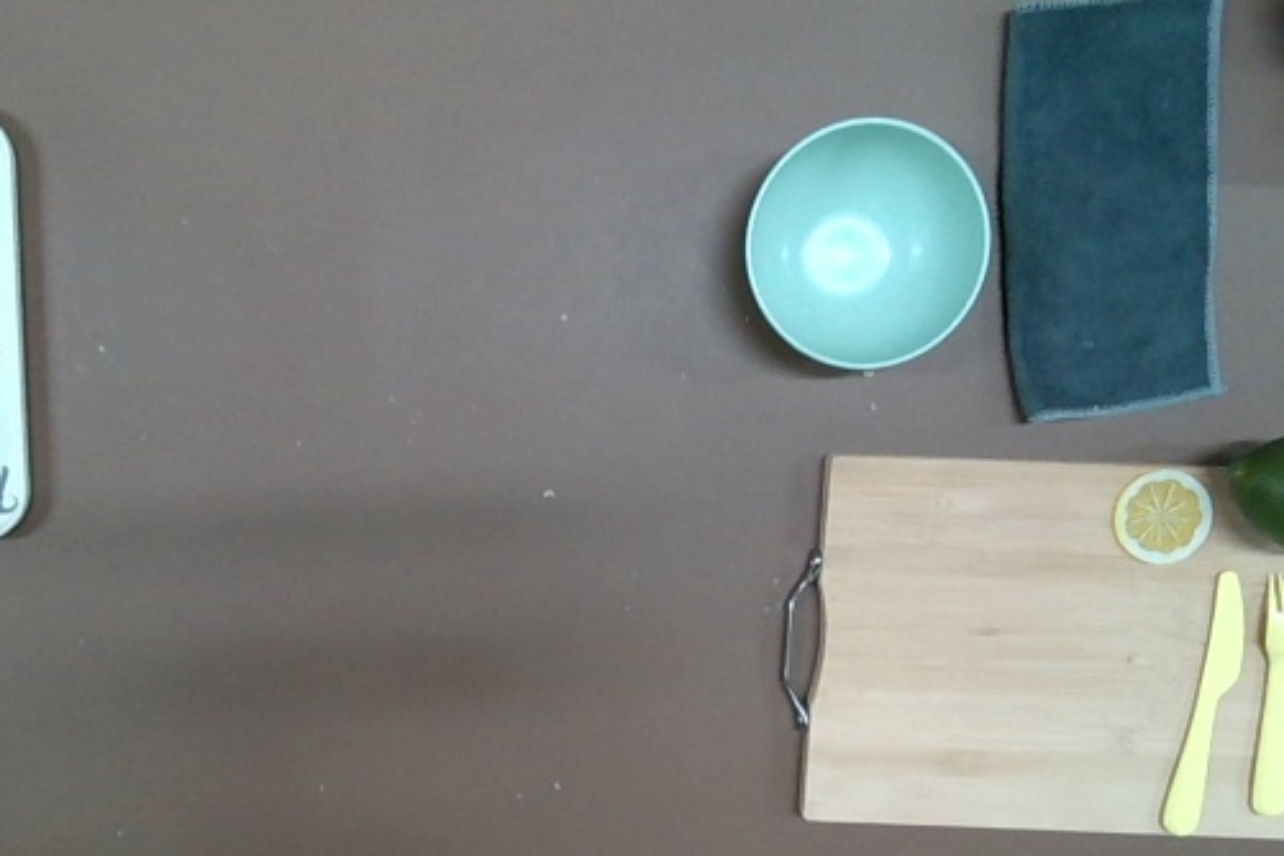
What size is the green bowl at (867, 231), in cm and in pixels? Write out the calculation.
True size ≈ 13.3 cm
Edges: (868, 119), (868, 367)
Apparent size = 367 - 119 = 248 px
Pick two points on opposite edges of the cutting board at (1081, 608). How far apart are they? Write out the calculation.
True size ≈ 23.6 cm
Edges: (1072, 828), (1087, 465)
Apparent size = sqrt((1087 - 1072)^2 + (828 - 465)^2) = 363 px
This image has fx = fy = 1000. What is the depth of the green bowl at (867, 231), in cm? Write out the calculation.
Distance from the camera = focal length * true size / apparent size = 1000 * 13.3 / 248 = 53.6 cm
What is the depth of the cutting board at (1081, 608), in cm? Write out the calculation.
Distance from the camera = focal length * true size / apparent size = 1000 * 23.6 / 363 = 65.0 cm
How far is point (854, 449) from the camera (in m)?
0.61
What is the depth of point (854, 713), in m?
0.63
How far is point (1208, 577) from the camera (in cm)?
60.8
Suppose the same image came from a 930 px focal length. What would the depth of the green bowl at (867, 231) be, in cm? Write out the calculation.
Distance from the camera = focal length * true size / apparent size = 930 * 13.3 / 248 = 49.9 cm
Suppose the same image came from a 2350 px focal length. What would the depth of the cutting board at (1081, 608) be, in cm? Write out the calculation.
Distance from the camera = focal length * true size / apparent size = 2350 * 23.6 / 363 = 152.8 cm
